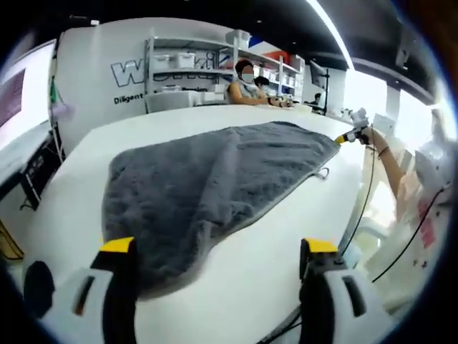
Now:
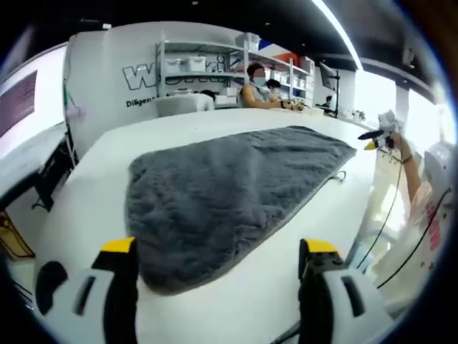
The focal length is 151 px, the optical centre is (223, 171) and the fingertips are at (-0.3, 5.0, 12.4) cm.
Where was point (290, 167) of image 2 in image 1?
[268, 163]
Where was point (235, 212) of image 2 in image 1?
[210, 210]
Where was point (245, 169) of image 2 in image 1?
[223, 165]
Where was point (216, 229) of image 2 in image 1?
[189, 229]
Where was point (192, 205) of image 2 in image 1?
[168, 204]
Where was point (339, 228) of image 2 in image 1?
[323, 225]
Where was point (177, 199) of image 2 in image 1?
[153, 198]
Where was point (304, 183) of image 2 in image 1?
[280, 179]
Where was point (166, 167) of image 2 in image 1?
[145, 164]
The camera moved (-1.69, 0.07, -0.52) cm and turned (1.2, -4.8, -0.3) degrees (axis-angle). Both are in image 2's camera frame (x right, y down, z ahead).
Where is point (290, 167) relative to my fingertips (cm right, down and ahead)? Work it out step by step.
In image 1: (268, 163)
Lens distortion: small
With the camera's turn undone = (268, 163) rotated by (-1.2, 4.8, 0.3) degrees = (282, 166)
Shift in x = 282 - 290 = -8 px, too small to triangulate
Depth: about 27.8 cm
Right of the camera: about 13.2 cm
Down from the camera: about -0.8 cm
Offset = (right, down, depth) - fingertips = (13.2, -0.8, 27.8) - (-0.3, 5.0, 12.4) = (13.5, -5.8, 15.4) cm
Between the fingers? no
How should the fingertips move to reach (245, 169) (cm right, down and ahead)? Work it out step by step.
In image 1: (223, 165)
Lens distortion: small
With the camera's turn undone = (223, 165) rotated by (-1.2, 4.8, 0.3) degrees = (236, 168)
Shift in x = 236 - 245 = -9 px, too small to triangulate
Depth: about 26.4 cm
Right of the camera = (x - centre x) * depth / focal length = (245 - 223) * 26.4 / 151 = 3.8 cm
Down from the camera = (y - centre y) * depth / focal length = (169 - 171) * 26.4 / 151 = -0.3 cm
Offset = (right, down, depth) - fingertips = (3.8, -0.3, 26.4) - (-0.3, 5.0, 12.4) = (4.1, -5.3, 14.0) cm
Between the fingers? no
